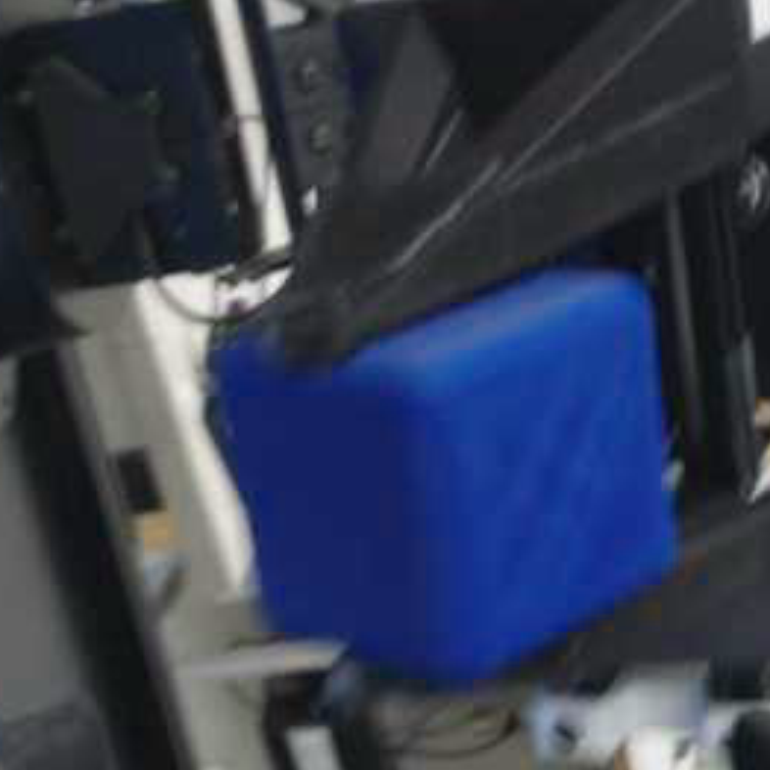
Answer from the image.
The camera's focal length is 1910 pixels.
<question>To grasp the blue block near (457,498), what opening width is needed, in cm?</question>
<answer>5.3 centimetres</answer>
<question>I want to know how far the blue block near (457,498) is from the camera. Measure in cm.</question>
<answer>21.4 centimetres</answer>
